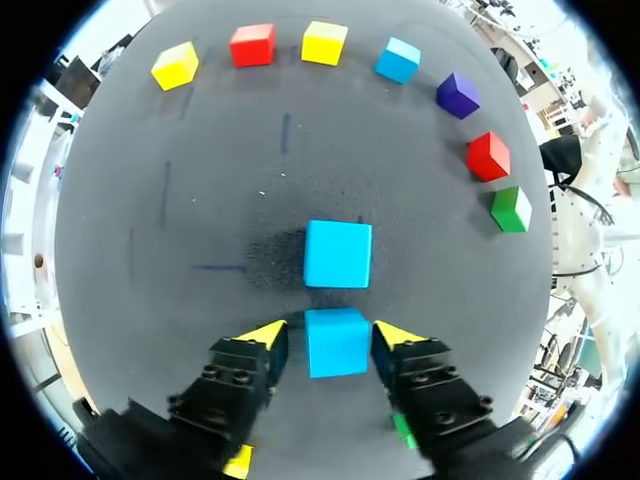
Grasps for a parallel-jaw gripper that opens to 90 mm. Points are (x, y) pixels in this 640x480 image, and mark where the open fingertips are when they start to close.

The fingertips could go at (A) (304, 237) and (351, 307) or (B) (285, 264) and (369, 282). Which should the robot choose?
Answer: B

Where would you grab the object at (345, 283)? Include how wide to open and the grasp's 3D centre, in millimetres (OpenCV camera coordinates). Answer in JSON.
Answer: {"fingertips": [[283, 251], [374, 254]], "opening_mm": 52, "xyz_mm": [1, 5, 117]}

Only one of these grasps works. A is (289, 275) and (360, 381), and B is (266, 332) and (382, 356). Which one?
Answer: B

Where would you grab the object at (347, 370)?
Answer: [[285, 335], [372, 331]]

